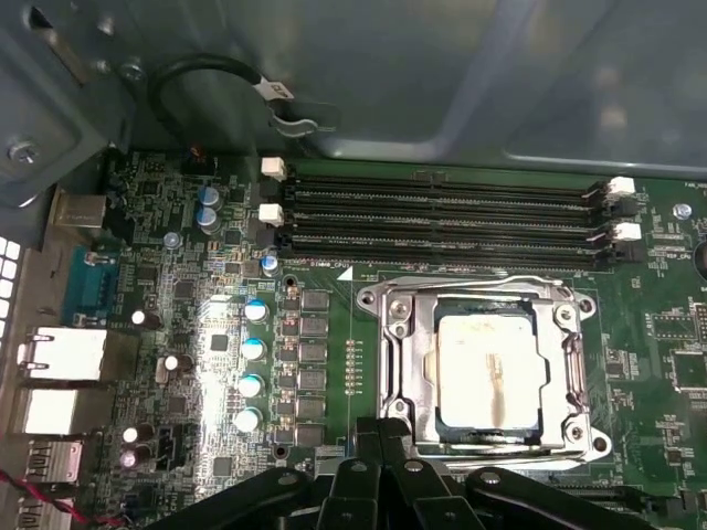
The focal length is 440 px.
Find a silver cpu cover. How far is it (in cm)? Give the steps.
Pixel: (482, 363)
Edges: (380, 374), (583, 372)
Span in the image = sqrt((583 - 380)^2 + (374 - 372)^2) = 203 px
Actual span ≈ 8.2 cm
Distance from the camera = focal length * actual span / span in the image = 440 * 8.2 / 203 = 17.8 cm
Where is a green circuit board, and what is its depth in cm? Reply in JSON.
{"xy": [646, 334], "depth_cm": 18.7}
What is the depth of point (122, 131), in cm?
14.9
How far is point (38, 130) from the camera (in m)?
0.12
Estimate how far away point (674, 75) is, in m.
0.14
